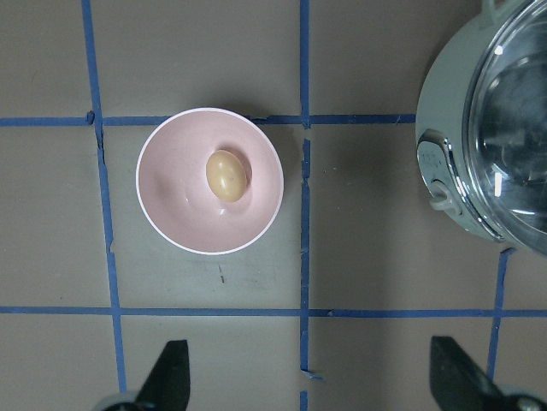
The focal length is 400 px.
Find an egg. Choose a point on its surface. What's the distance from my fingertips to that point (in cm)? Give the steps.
Where the fingertips would meet: pixel (306, 349), depth ~ 16.0 cm
Egg: pixel (226, 177), depth ~ 42.8 cm
Ahead = object depth - fingertip depth = 42.8 - 16.0 = 26.8 cm
Right of the fingertips ~ -6.6 cm
Down from the fingertips ~ -8.8 cm
Distance = sqrt(ahead**2 + right**2 + down**2) = sqrt(26.8**2 + (-6.6)**2 + (-8.8)**2) = 29.0 cm
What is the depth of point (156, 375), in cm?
12.0
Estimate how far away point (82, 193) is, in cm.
47.4
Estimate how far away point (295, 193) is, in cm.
46.7
